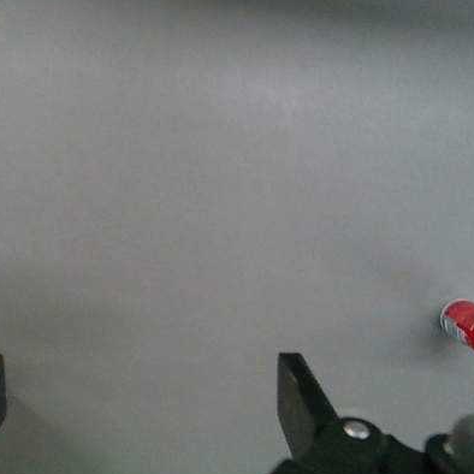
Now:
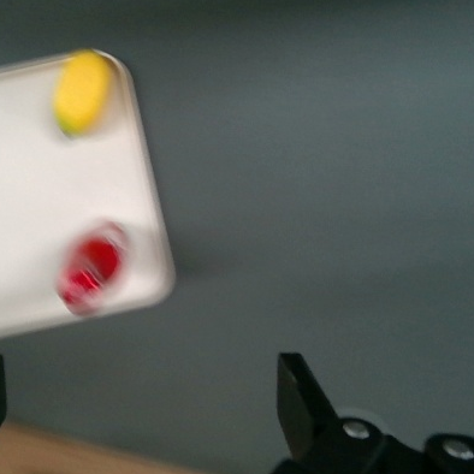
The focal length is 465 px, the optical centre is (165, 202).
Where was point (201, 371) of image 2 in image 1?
out of view
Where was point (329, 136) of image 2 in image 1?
[133, 106]
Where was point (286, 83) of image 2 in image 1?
[108, 50]
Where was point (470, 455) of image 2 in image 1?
on the gripper
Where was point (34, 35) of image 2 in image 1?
out of view
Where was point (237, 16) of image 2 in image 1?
out of view
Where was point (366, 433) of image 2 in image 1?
on the gripper
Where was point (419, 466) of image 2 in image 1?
on the gripper
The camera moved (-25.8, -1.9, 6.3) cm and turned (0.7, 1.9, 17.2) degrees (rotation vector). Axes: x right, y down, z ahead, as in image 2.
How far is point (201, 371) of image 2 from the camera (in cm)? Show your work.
In image 1: out of view, so can't triangulate
Estimated depth ~ 50.8 cm
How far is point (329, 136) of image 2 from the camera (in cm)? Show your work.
In image 1: (133, 106)
Lens distortion: small
Corrected for the turn = (133, 106) rotated by (-0.7, -1.9, -17.2) degrees = (92, 128)
Parallax in x = 92 - 329 = -237 px
Pixels from centre = 92 - 165 = -73 px
Depth = (focal length * move right - pixels from centre * move ahead) / parallax = (465 * (-25.8) - (-73) * 6.3) / (-237) = (-11997 - (-459.9)) / (-237) = -11537.1 / (-237) = 48.7 cm
